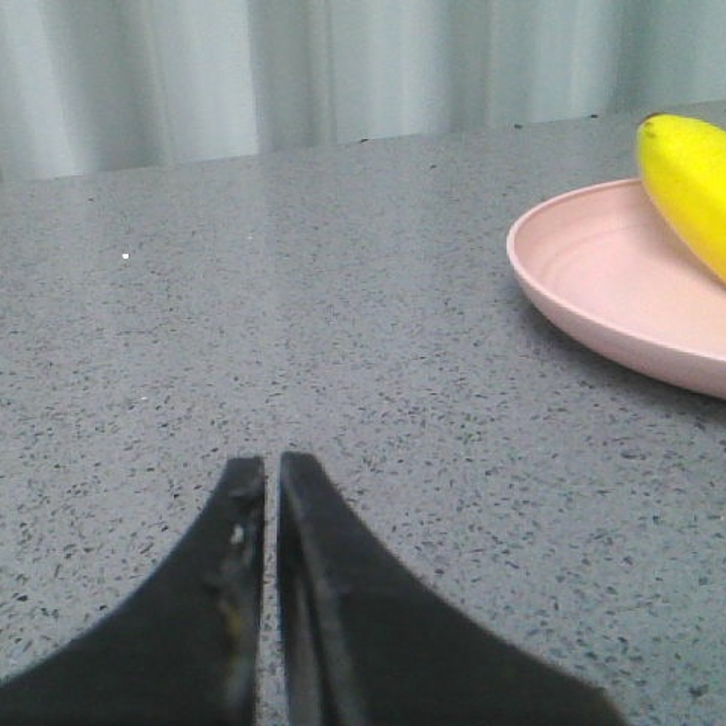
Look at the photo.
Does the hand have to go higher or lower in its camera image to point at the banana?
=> up
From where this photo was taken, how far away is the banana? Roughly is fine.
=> about 307 mm
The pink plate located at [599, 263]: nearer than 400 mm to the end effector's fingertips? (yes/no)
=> yes
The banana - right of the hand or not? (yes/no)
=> yes
